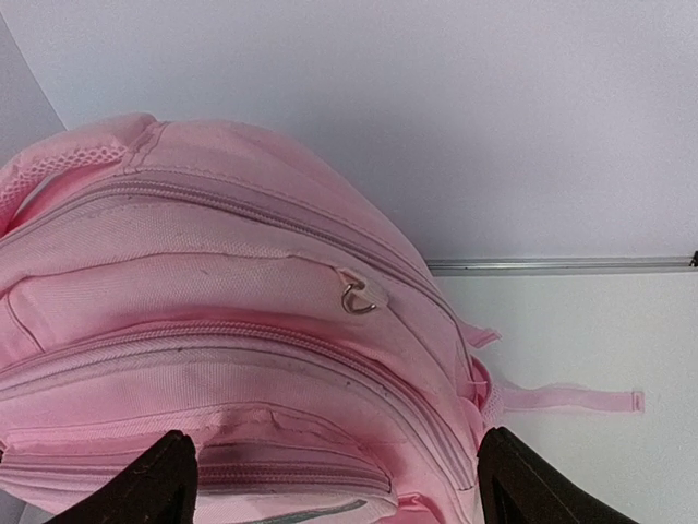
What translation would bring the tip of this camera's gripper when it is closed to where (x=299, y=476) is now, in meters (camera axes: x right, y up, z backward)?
(-0.014, -0.010, -0.002)

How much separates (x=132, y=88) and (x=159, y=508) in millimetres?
641

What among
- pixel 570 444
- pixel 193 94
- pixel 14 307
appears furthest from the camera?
pixel 193 94

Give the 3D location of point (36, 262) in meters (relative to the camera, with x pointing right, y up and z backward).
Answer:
(-0.101, 0.000, -0.097)

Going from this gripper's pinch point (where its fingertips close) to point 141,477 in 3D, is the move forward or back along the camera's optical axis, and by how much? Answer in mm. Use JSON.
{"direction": "back", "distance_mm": 31}

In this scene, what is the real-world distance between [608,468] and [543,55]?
0.457 m

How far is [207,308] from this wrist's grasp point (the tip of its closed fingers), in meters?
0.058

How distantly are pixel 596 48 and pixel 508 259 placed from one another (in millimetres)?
339

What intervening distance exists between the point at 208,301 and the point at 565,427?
41.9 centimetres

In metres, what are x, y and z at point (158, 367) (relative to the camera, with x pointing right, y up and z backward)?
(-0.053, -0.030, -0.097)

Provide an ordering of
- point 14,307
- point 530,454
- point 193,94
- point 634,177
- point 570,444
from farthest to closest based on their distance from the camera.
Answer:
point 193,94 → point 634,177 → point 570,444 → point 14,307 → point 530,454

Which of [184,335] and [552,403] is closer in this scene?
[184,335]

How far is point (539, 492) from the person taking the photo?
0.204 feet

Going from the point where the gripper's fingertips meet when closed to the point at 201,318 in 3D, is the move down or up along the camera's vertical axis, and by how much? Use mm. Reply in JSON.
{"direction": "up", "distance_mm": 34}

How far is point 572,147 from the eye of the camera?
393mm

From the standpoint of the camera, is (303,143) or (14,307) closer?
(14,307)

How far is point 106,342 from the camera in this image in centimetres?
9.8

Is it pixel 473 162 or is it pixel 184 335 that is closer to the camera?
pixel 184 335

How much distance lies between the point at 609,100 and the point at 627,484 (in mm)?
429

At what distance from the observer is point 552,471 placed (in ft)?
0.222

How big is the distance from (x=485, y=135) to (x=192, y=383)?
1.439ft

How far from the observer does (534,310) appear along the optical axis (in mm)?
470

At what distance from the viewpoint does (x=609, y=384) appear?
359 millimetres

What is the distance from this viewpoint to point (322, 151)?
1.694 feet

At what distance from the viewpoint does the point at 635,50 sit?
0.277 metres

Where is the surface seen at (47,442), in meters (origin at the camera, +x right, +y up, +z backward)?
(-0.106, -0.065, -0.096)

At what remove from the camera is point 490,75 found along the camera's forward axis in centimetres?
36.8
